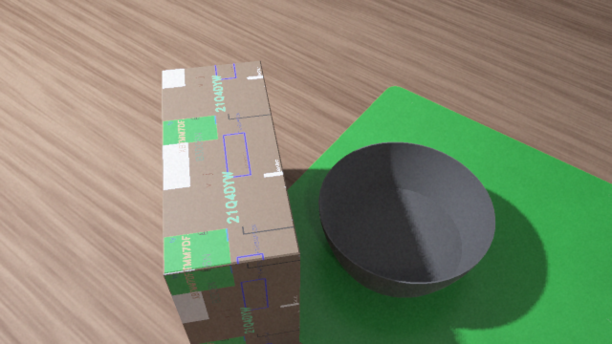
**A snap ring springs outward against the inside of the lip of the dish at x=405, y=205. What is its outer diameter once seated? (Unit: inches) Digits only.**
5

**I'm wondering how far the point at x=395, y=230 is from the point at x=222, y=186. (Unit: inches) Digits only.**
7

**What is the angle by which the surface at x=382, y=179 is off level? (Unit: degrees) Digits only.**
69

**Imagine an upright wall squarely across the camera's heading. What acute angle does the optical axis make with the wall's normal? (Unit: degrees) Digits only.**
50

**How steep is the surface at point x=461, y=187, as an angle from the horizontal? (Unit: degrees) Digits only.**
75

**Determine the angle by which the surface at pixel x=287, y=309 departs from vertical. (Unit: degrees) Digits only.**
0

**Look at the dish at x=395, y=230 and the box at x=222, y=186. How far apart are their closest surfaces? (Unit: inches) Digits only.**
1

